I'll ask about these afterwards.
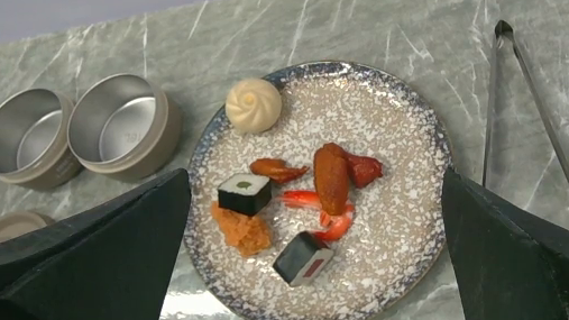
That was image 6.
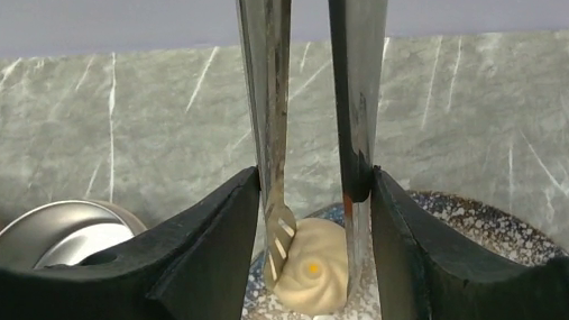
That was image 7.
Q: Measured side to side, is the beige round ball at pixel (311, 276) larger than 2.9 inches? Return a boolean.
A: false
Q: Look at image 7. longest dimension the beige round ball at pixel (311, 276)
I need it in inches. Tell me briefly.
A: Best guess, 2.2 inches.
